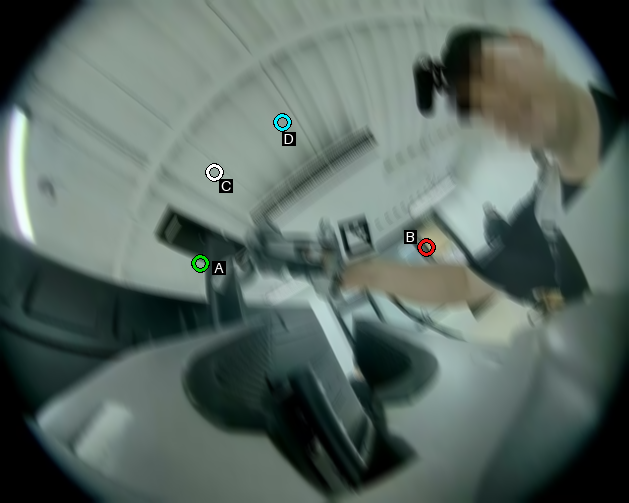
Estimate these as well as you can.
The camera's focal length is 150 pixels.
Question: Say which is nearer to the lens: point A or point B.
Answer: point A

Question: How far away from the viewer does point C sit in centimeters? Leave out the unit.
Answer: 106

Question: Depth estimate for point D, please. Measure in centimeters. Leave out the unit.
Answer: 97

